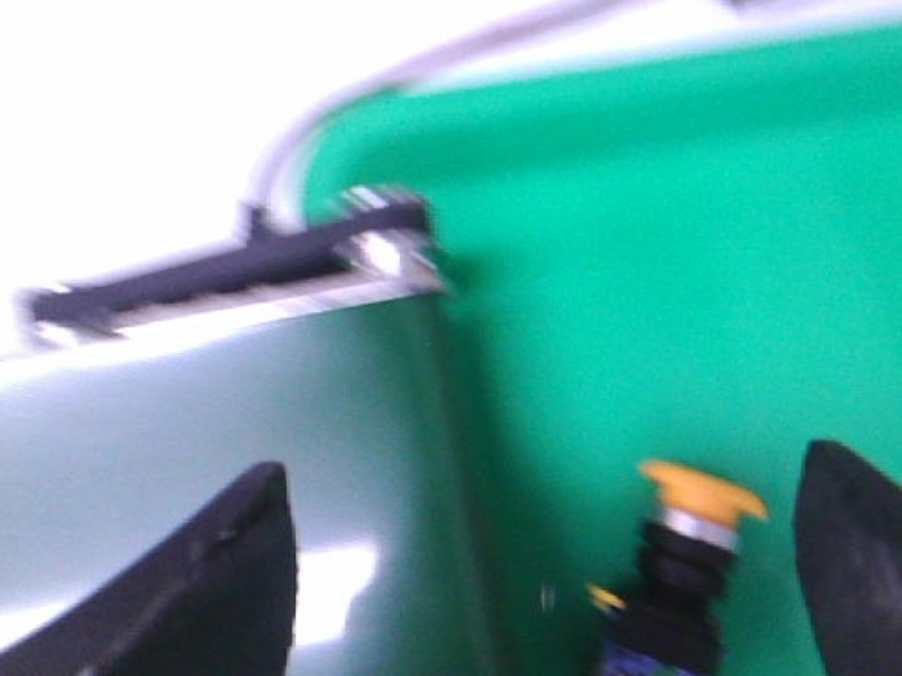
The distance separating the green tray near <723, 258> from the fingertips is 20.9 centimeters.
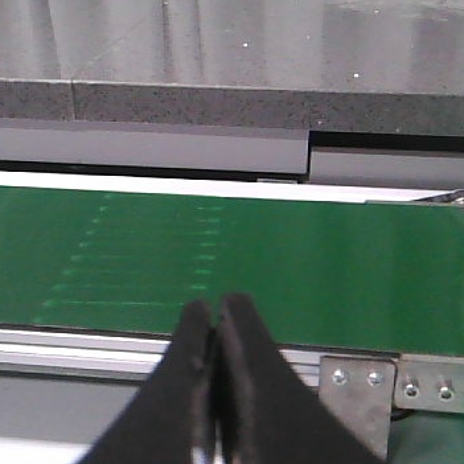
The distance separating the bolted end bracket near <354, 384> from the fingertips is 20.5 centimeters.
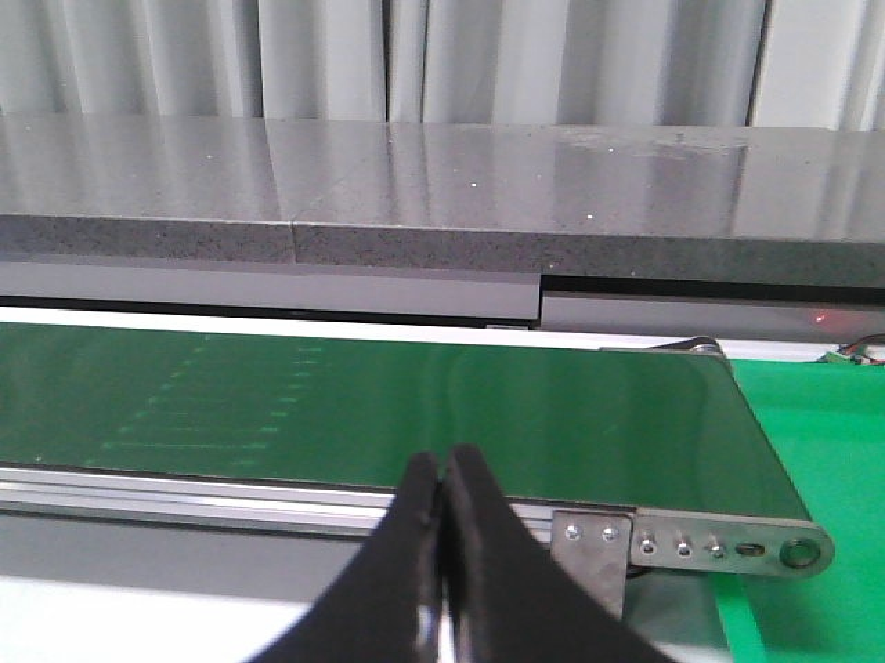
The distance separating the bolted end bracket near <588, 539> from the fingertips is 20.5 centimeters.
